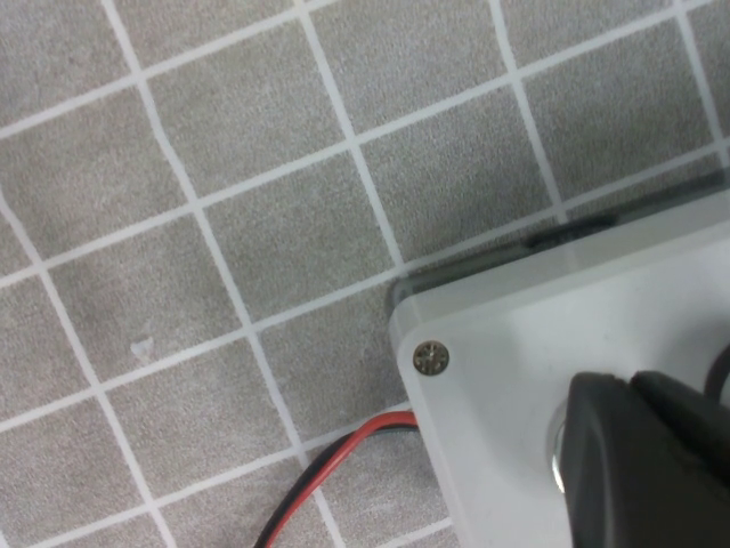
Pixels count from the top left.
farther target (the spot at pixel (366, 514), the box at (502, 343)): the spot at pixel (366, 514)
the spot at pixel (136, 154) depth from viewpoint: 7.4 inches
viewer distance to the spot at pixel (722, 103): 7.2 inches
